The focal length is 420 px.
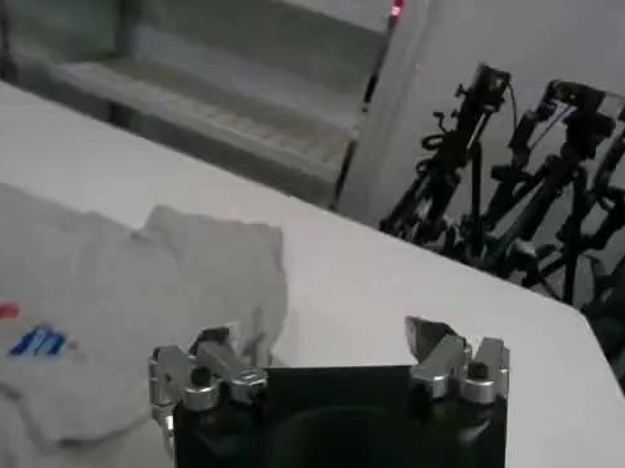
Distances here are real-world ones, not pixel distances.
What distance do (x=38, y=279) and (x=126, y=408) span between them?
175mm

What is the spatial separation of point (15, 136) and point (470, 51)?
1274mm

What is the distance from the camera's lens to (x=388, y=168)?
1.510m

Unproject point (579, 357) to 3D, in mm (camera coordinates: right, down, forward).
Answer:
(346, 160, 535)

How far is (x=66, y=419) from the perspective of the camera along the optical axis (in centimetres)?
29.2

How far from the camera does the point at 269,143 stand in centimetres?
109.7

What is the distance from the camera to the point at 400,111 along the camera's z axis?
144.4 centimetres

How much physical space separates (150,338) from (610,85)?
5.063 ft

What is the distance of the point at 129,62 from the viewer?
56.48 inches

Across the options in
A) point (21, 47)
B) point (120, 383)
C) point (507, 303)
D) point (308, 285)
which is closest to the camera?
point (120, 383)

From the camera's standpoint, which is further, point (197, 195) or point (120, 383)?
point (197, 195)

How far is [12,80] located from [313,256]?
3.627 ft

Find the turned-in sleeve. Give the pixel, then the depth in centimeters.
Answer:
(220,256), 50.8 centimeters

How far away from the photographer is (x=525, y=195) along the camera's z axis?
1.106 meters

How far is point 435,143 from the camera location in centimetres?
122.9

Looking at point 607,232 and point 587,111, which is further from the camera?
point 607,232

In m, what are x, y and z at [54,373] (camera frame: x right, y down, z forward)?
(-0.199, 0.107, 0.321)

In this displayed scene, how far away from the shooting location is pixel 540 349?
527 millimetres
